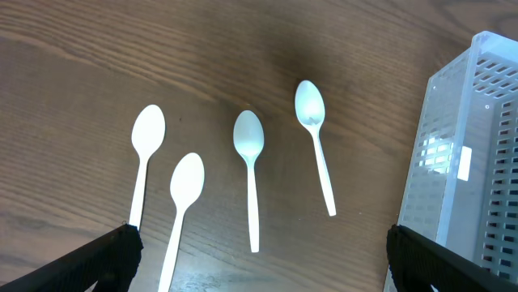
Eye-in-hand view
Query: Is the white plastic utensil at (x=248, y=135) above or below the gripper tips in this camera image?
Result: Above.
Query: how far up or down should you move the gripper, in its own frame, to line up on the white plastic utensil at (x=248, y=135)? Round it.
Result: 0.06 m down.
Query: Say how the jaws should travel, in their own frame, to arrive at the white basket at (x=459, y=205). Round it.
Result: 0.25 m to the right, 0.14 m down, 0.19 m forward.
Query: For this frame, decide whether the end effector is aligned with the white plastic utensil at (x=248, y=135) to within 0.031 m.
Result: No.
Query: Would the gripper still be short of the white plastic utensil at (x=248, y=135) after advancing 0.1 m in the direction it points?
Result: Yes.
